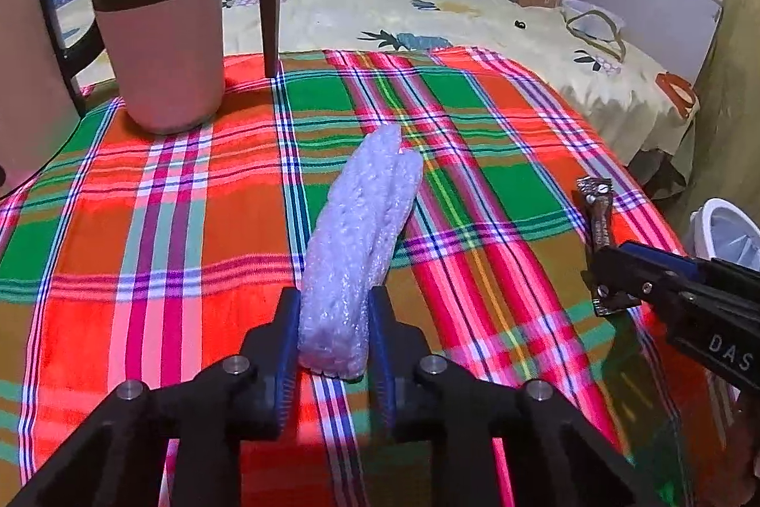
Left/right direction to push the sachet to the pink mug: left.
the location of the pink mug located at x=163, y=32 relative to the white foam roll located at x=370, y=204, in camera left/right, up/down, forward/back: 109 mm to the left, 96 mm up and 26 mm forward
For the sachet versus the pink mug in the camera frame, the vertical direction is down.
